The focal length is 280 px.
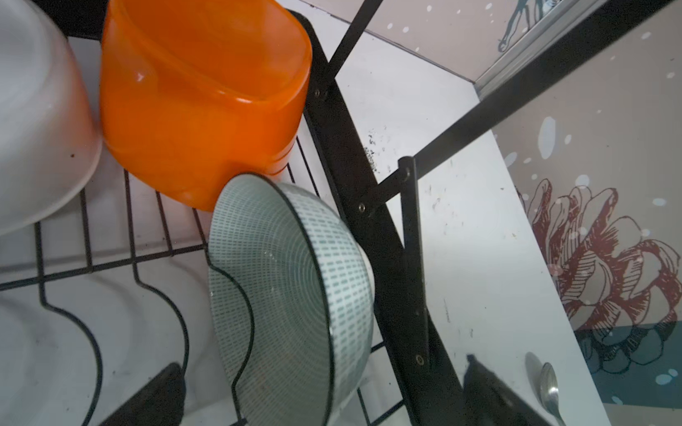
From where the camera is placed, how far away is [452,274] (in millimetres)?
297

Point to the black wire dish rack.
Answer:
(360, 156)

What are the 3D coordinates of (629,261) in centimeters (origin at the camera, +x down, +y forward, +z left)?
(6.0, 38.7, -37.7)

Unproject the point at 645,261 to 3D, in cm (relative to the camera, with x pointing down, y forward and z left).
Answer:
(5.7, 37.5, -38.4)

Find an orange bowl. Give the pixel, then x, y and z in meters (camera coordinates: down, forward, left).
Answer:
(196, 96), at (-0.045, 0.114, 0.060)

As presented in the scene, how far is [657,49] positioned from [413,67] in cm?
29.9

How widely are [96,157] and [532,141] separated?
593 mm

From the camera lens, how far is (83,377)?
0.416 feet

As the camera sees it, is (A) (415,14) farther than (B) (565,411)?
Yes

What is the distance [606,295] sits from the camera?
0.40 metres

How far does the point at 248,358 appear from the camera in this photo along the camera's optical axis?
0.502 ft

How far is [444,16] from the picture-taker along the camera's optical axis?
1.506ft

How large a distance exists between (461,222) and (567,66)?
0.869 feet

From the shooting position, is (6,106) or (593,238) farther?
(593,238)

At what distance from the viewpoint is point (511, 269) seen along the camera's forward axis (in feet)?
1.16

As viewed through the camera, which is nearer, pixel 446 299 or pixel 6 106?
pixel 6 106

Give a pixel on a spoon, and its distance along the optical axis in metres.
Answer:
[549,393], 0.284 metres

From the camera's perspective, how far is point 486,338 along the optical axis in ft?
0.93

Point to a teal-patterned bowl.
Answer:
(287, 311)

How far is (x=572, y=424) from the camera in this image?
296 mm

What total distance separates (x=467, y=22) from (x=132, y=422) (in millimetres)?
588
